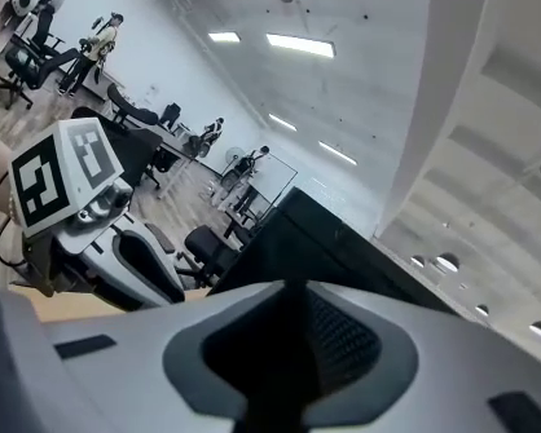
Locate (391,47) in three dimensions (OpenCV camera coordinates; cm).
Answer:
(168.6, -237.5, 182.1)

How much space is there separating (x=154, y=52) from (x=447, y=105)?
252.87 inches

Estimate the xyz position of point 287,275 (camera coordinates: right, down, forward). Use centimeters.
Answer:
(1.6, 5.6, 18.1)

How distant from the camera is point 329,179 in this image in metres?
5.860

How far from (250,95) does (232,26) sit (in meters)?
2.410

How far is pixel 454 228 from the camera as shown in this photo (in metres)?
4.332

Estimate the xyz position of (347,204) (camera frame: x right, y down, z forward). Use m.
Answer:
(2.335, -0.320, 5.656)

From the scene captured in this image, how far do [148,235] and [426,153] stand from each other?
5.921 ft

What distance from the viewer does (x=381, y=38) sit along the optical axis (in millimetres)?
1796

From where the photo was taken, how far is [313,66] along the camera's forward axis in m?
3.461

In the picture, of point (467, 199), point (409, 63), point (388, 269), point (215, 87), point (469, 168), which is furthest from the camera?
point (215, 87)

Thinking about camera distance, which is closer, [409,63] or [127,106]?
[127,106]

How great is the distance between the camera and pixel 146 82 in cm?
421.1

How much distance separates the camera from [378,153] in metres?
4.894

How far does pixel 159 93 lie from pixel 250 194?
398.0 cm

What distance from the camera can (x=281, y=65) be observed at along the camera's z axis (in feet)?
13.827

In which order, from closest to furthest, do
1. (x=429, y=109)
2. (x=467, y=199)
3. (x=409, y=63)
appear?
(x=429, y=109) < (x=409, y=63) < (x=467, y=199)

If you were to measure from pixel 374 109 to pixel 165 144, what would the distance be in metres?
3.997

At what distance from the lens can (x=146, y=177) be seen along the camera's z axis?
3.150 m

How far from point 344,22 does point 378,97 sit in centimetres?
159.6

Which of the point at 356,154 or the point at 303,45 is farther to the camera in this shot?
the point at 356,154

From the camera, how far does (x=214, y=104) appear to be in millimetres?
5829

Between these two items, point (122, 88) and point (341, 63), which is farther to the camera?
point (122, 88)
